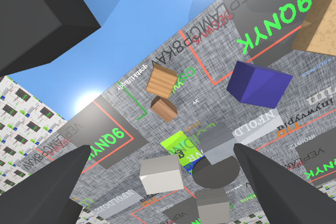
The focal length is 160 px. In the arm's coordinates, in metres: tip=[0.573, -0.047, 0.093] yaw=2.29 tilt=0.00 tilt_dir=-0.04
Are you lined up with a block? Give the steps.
Block: pixel (161, 81)
Spot straight below the gripper: (162, 92)
Gap right in the picture ≈ -0.002 m
Gap up in the picture ≈ 0.015 m
Picture right, in the arm's axes = (cos(yaw), sin(yaw)) = (cos(2.29), sin(2.29)) = (-0.659, 0.752)
Picture up, in the arm's axes = (-sin(yaw), cos(yaw)) = (-0.752, -0.659)
Move = gap right × picture right + gap up × picture up = -0.002 × (-0.659, 0.752) + 0.015 × (-0.752, -0.659) = (-0.010, -0.011) m
Target = tip + move = (0.573, -0.047) + (-0.010, -0.011) = (0.563, -0.058) m
Distance to move = √((-0.010)² + (-0.011)²) = 0.015 m
Lined up (within 0.02 m)? 0.015 < 0.02, so yes
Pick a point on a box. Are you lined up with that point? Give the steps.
Box: pixel (30, 20)
Spot straight below the gripper: (162, 92)
Gap right in the picture ≈ -0.099 m
Gap up in the picture ≈ 0.077 m
Picture right, in the arm's axes = (cos(yaw), sin(yaw)) = (cos(2.29), sin(2.29)) = (-0.659, 0.752)
Picture up, in the arm's axes = (-sin(yaw), cos(yaw)) = (-0.752, -0.659)
Move = gap right × picture right + gap up × picture up = -0.099 × (-0.659, 0.752) + 0.077 × (-0.752, -0.659) = (0.007, -0.125) m
Target = tip + move = (0.573, -0.047) + (0.007, -0.125) = (0.580, -0.172) m
Distance to move = √(0.007² + (-0.125)²) = 0.125 m
Lined up (within 0.02 m)? 0.125 ≥ 0.02, so no
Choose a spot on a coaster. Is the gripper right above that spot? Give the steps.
Coaster: pixel (215, 172)
Spot straight below the gripper: (162, 92)
Gap right in the picture ≈ 0.102 m
Gap up in the picture ≈ -0.176 m
Picture right, in the arm's axes = (cos(yaw), sin(yaw)) = (cos(2.29), sin(2.29)) = (-0.659, 0.752)
Picture up, in the arm's axes = (-sin(yaw), cos(yaw)) = (-0.752, -0.659)
Move = gap right × picture right + gap up × picture up = 0.102 × (-0.659, 0.752) + (-0.176) × (-0.752, -0.659) = (0.065, 0.193) m
Target = tip + move = (0.573, -0.047) + (0.065, 0.193) = (0.638, 0.146) m
Distance to move = √(0.065² + 0.193²) = 0.204 m
Lined up (within 0.02 m)? 0.204 ≥ 0.02, so no
